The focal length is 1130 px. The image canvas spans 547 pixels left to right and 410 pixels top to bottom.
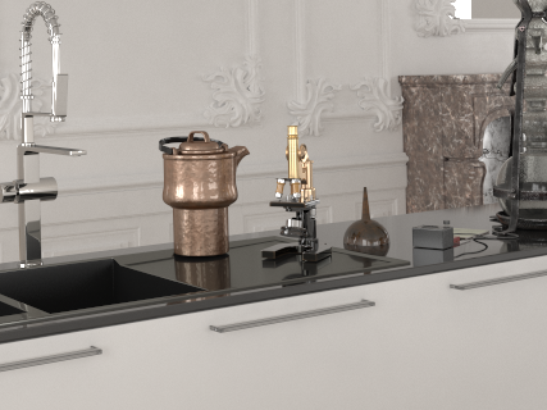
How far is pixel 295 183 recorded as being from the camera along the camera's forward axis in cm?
250

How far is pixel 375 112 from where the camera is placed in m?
6.17

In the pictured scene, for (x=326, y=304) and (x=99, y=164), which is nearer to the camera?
(x=326, y=304)

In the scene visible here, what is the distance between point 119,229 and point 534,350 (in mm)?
2977

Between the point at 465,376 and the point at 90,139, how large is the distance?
9.90ft

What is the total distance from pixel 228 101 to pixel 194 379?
358cm

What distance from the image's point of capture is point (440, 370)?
8.15 ft

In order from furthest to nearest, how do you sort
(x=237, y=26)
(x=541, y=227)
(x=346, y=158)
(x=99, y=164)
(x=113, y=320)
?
(x=346, y=158) > (x=237, y=26) > (x=99, y=164) > (x=541, y=227) > (x=113, y=320)

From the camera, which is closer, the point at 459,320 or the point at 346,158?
the point at 459,320

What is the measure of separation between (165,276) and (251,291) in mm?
284

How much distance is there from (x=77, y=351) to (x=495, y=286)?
1032mm

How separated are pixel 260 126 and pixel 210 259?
322 centimetres

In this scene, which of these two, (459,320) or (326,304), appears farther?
(459,320)

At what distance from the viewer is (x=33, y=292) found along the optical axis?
246 centimetres

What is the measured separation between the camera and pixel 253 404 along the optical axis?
2200 mm

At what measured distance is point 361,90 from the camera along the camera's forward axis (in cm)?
612

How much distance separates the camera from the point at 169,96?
214 inches

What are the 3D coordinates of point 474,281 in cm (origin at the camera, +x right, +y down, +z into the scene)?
(43, 16, 253)

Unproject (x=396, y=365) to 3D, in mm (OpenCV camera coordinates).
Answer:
(250, 326, 2410)

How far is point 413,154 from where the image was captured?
248 inches

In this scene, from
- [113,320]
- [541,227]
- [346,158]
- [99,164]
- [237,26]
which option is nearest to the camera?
[113,320]

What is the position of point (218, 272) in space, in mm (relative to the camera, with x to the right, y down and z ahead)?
(-118, 140, 2423)

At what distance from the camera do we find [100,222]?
525cm
